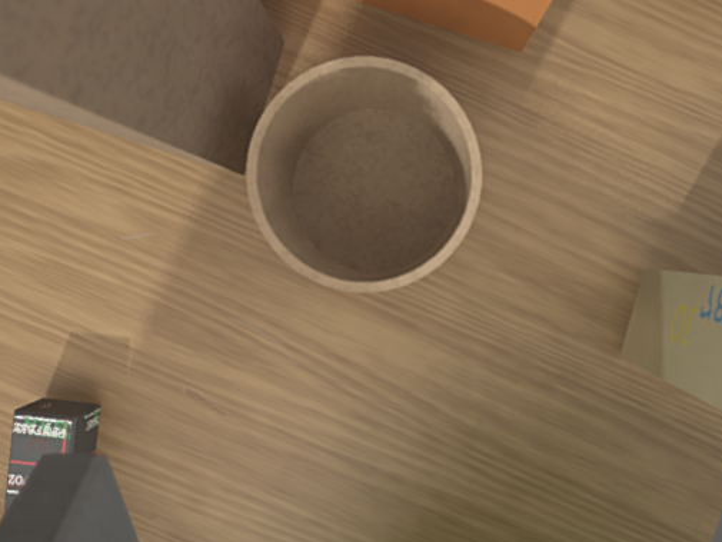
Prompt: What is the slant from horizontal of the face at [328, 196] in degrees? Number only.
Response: 0

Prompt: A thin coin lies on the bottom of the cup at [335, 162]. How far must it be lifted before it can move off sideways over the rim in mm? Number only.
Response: 46

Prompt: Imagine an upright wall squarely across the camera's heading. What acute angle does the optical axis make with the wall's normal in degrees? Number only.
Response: 86

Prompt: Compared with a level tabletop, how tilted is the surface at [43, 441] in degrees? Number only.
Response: 0

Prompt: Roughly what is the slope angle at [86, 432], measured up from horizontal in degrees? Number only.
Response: 90

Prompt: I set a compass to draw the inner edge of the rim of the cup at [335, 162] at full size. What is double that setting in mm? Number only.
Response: 47

